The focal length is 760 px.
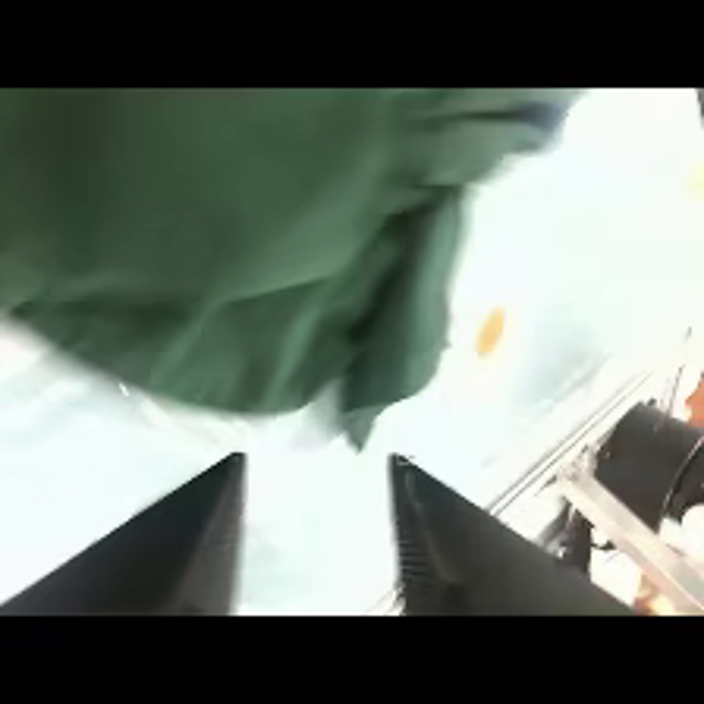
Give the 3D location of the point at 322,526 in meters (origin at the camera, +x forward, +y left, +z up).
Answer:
(0.437, 0.003, -0.094)

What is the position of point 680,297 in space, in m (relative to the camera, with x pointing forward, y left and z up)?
(0.715, -0.334, 0.064)

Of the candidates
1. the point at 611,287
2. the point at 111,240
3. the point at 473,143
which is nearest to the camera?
the point at 111,240

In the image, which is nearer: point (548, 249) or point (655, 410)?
point (548, 249)

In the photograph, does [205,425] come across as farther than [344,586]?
No

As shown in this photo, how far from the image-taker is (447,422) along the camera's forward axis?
1.626 ft

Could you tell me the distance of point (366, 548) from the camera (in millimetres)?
485

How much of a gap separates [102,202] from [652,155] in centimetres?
43.4

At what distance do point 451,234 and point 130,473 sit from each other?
0.200m

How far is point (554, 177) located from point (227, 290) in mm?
252

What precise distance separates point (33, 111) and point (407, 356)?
232mm

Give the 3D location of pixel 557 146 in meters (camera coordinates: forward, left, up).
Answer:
(0.447, -0.136, 0.129)

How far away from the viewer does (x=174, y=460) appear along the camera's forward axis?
33.0 cm

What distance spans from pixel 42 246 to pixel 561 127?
318mm

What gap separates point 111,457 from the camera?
30.4cm

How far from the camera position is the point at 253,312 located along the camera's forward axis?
32.4 centimetres

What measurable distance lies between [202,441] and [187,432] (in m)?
0.012

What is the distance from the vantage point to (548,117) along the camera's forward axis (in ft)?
1.393

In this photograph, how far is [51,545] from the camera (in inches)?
11.82

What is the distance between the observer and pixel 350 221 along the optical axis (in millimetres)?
339

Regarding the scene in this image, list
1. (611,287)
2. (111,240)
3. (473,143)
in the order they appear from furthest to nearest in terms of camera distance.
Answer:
(611,287) → (473,143) → (111,240)

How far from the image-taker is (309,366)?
367mm
